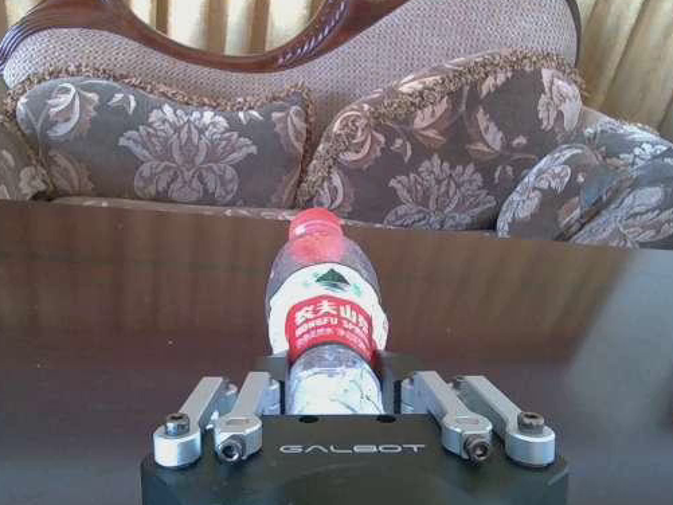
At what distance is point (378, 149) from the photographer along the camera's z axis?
4.334 ft

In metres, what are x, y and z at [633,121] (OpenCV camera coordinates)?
(1.336, -0.591, 2.439)

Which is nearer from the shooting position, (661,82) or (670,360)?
(670,360)

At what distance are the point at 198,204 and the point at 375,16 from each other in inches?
28.99

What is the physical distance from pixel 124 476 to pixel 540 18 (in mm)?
1647

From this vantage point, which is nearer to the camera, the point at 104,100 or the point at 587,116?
the point at 104,100

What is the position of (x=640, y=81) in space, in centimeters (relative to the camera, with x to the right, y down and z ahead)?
(133.2, -75.4, 237.7)

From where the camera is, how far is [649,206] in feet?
3.481

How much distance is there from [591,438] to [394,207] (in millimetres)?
1112

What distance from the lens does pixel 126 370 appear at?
0.252m

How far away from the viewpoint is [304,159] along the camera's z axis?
1.379 meters

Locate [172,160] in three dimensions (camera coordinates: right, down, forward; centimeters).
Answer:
(-38.9, -21.8, 123.2)

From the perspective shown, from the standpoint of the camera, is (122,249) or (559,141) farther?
(559,141)

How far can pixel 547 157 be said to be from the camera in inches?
53.74

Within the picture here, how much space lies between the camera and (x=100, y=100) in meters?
1.163

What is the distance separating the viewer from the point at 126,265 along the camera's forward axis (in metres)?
0.323

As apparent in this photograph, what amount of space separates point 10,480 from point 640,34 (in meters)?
2.693

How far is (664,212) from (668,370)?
32.40 inches

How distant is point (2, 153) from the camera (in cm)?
106.7

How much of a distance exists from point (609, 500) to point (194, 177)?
115.4cm

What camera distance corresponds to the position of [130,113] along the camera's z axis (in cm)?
119.0

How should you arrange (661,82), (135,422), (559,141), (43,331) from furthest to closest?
1. (661,82)
2. (559,141)
3. (43,331)
4. (135,422)

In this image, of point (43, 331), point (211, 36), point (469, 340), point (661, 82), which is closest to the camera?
point (43, 331)
